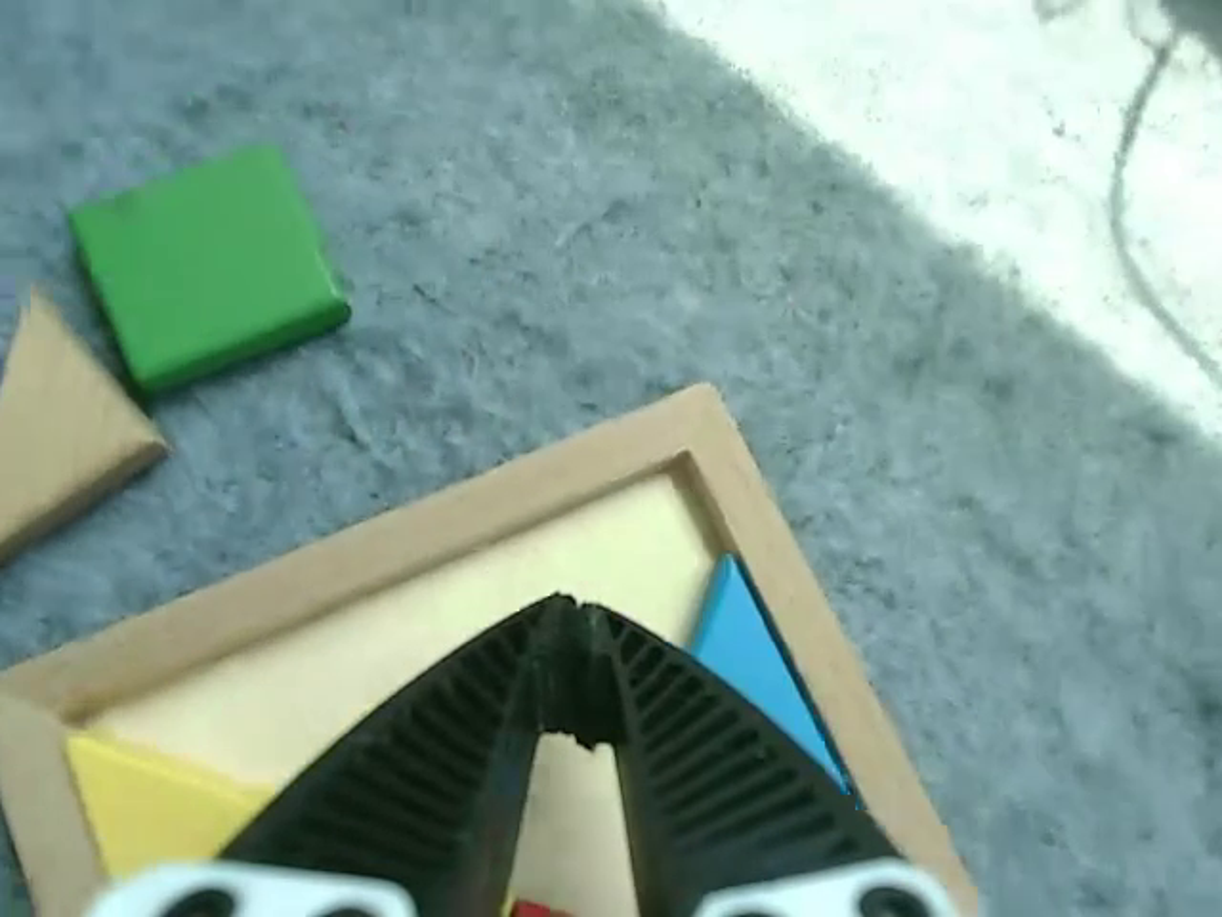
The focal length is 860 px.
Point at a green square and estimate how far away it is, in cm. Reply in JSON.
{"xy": [210, 272], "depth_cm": 14.3}
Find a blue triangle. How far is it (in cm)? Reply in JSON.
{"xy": [732, 640], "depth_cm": 14.2}
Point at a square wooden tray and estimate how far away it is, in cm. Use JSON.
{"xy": [249, 673], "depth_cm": 13.3}
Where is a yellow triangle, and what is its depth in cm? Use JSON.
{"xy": [155, 807], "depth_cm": 12.5}
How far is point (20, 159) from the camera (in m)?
0.153
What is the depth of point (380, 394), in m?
0.149
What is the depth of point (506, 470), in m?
0.145
